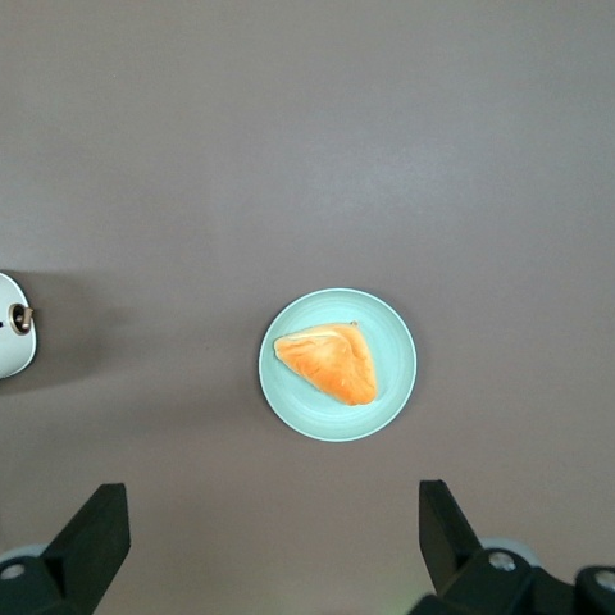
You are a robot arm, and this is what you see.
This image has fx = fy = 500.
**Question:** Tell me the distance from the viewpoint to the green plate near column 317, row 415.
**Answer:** 64.2 cm

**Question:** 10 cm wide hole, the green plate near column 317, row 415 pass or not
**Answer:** Nope

